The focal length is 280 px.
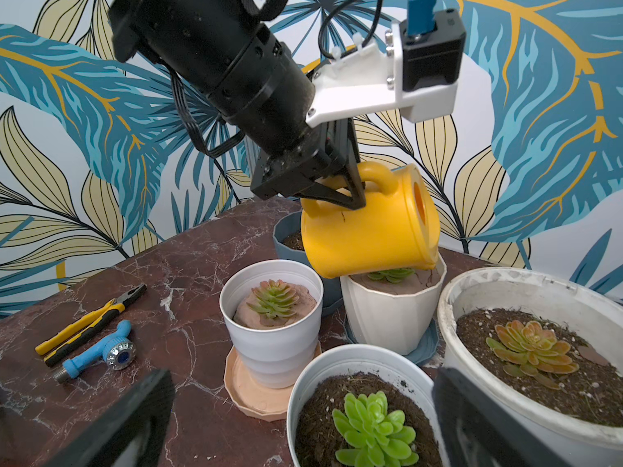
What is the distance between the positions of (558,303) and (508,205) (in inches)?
11.22

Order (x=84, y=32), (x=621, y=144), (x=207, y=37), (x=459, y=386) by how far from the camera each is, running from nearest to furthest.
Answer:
(x=459, y=386) < (x=207, y=37) < (x=621, y=144) < (x=84, y=32)

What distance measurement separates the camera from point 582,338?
29.1 centimetres

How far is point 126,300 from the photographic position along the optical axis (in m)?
0.511

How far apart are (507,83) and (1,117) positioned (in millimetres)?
894

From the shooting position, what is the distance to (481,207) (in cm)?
56.5

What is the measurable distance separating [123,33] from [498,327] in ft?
1.261

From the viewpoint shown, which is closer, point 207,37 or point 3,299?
point 207,37

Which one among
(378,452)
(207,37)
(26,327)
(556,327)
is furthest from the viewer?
(26,327)

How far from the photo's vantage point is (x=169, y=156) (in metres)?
0.727

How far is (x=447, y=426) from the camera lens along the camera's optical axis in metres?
0.092

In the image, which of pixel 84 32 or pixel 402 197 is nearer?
pixel 402 197

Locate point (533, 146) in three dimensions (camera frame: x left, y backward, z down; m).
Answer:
(-0.375, -0.478, -0.138)

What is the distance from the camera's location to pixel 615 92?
1.312 feet

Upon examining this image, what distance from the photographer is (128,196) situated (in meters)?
0.678

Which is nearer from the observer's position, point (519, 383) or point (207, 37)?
point (207, 37)

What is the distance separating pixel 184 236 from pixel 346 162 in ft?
2.110

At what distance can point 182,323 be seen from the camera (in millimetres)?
477

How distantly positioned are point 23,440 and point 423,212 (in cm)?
53.8

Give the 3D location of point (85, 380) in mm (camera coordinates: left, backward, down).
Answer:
(331, -397, 200)

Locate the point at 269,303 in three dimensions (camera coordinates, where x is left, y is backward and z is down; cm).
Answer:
(5.4, -34.9, 8.1)

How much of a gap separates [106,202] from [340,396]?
67.9 cm

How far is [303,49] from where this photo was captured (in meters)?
0.674
